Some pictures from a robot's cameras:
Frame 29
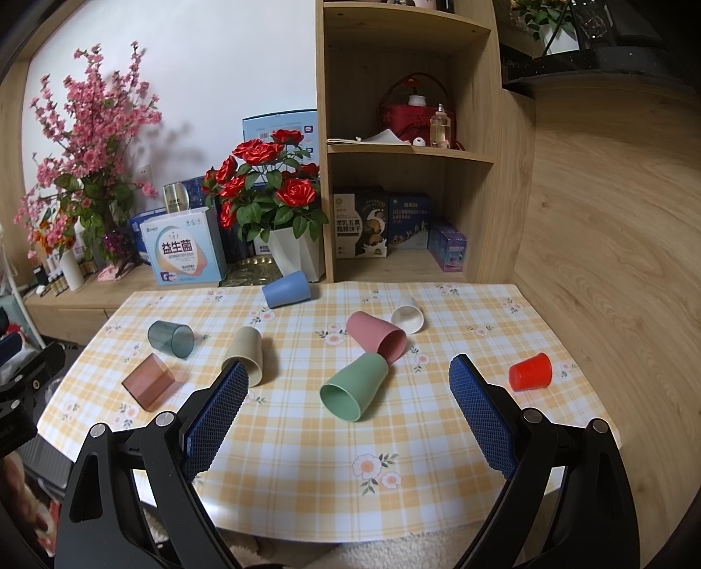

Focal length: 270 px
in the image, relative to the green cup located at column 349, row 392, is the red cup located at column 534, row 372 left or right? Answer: right
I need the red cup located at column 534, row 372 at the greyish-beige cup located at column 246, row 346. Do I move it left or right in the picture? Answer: left
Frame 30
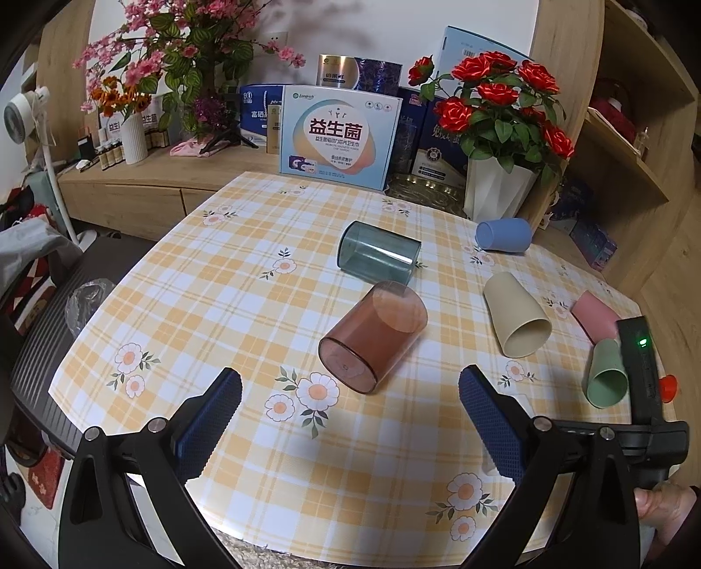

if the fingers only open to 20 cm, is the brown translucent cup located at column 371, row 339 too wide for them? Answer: no
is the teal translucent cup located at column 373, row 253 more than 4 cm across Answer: yes
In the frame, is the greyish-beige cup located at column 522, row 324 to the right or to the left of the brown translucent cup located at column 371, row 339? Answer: right
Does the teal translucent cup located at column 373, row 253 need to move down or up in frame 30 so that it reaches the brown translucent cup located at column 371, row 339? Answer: down
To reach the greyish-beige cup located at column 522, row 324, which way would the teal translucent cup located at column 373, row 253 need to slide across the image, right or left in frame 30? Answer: right
